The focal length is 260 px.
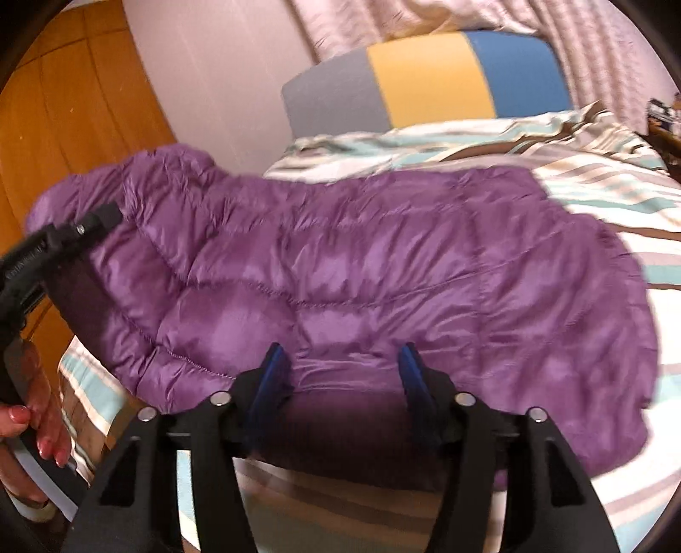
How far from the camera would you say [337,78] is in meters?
0.767

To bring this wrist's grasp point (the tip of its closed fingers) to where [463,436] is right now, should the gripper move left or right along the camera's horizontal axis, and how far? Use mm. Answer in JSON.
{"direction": "right", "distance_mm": 32}

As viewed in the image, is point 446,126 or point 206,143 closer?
point 446,126

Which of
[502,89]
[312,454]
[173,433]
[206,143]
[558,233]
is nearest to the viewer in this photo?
[173,433]

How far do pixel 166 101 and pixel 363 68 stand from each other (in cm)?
141.1

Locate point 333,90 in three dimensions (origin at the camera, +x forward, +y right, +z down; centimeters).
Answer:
(79.5, -2.8, -73.6)

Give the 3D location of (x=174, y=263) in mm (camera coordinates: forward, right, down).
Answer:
(165, -122, -16)

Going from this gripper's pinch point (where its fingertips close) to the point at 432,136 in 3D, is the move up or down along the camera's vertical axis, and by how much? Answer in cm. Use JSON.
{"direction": "up", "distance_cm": 52.7}

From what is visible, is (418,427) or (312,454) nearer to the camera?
(418,427)

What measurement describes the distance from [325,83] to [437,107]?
429 millimetres

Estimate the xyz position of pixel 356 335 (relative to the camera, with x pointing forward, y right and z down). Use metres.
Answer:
(0.148, 0.009, 0.029)

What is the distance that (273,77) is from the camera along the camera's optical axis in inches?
40.15

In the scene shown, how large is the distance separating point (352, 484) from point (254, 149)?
163.5 centimetres

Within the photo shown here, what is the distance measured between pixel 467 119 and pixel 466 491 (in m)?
1.010

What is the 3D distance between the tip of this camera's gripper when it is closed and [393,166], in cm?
45.5

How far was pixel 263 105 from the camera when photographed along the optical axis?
3.772 ft

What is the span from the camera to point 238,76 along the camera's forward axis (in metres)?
1.031

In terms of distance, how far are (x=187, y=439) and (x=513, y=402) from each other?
136 millimetres

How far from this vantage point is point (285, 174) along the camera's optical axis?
71.2 cm

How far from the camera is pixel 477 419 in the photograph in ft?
0.198

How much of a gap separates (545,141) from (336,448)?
37.69 inches

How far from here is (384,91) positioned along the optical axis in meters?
0.744

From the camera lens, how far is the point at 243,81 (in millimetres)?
1052

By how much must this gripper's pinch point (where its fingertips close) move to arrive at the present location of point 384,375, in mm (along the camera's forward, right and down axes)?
(-2, 21, 10)

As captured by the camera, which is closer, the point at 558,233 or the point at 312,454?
the point at 312,454

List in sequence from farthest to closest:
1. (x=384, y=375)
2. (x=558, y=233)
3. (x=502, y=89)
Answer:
(x=502, y=89)
(x=558, y=233)
(x=384, y=375)

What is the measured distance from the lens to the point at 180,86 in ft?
3.519
